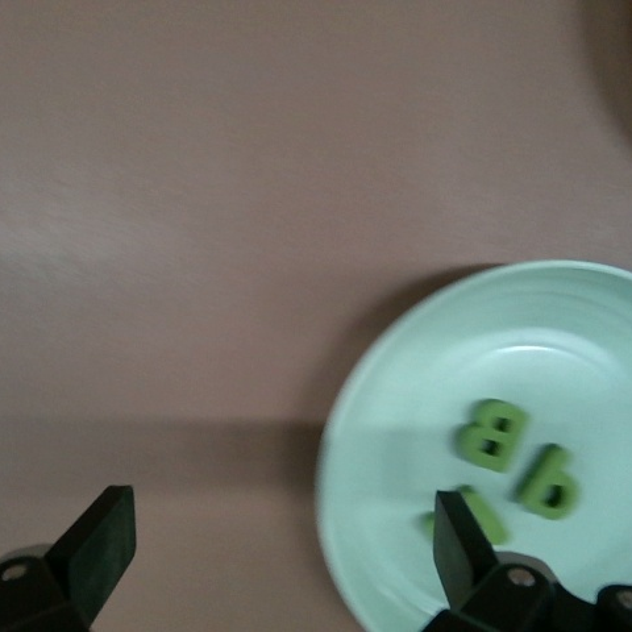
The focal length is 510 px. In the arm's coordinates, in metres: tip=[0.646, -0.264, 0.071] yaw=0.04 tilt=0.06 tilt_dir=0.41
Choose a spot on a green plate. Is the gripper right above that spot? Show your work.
Green plate: at (619, 369)
Going straight down, the gripper lands at: (286, 443)
Error right in the picture ≈ 0.155 m
Error up in the picture ≈ 0.032 m
Picture right, in the arm's axes = (cos(yaw), sin(yaw)) = (cos(0.04), sin(0.04)) = (0.999, 0.040)
Picture up, in the arm's axes = (-sin(yaw), cos(yaw)) = (-0.040, 0.999)
Move = error right × picture right + error up × picture up = 0.155 × (0.999, 0.040) + 0.032 × (-0.040, 0.999) = (0.154, 0.038) m
Target = tip + move = (0.646, -0.264) + (0.154, 0.038) = (0.800, -0.226) m
Length of the move = √(0.154² + 0.038²) = 0.159 m
Lined up (within 0.02 m)? 0.159 ≥ 0.02, so no
